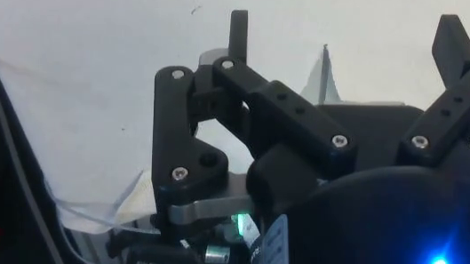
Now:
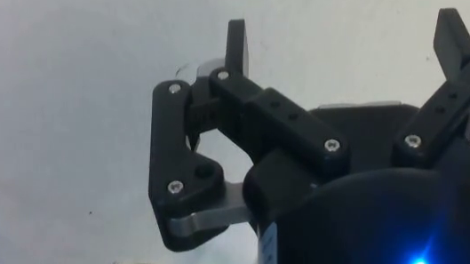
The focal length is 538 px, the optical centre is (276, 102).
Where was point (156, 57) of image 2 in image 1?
out of view
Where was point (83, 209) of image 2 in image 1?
[116, 126]
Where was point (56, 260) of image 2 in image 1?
[93, 168]
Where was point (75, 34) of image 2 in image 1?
out of view
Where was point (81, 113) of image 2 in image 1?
[112, 46]
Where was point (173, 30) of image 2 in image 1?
out of view
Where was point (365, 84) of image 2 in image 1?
[350, 20]
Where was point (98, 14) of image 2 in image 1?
out of view
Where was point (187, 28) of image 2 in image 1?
out of view
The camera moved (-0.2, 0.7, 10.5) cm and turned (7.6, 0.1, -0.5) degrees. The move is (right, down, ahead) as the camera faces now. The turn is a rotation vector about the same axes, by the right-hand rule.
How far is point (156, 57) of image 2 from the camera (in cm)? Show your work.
In image 1: out of view, so can't triangulate
Estimated depth ≈ 47.9 cm
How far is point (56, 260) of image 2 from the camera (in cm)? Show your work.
In image 1: (93, 168)
Lens distortion: small
Without the rotation = (93, 168) rotated by (-7.6, -0.1, 0.5) degrees = (86, 240)
Shift in x = 86 − 56 = 30 px
Pixels from centre = 86 − 276 = -190 px
Depth = (focal length × move right − pixels from centre × move ahead) ÷ shift = (538 × (-0.2) − (-190) × 10.5) ÷ 30 = (-107.6 − (-1995)) ÷ 30 = 1887.4 ÷ 30 = 62.9 cm
